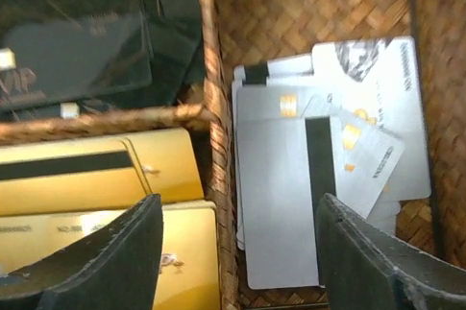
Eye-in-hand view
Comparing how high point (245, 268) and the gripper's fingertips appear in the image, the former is lower.
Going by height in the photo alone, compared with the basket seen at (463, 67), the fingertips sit lower.
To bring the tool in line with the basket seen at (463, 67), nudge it right.
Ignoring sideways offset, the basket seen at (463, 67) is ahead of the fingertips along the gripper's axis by 0.064 m.
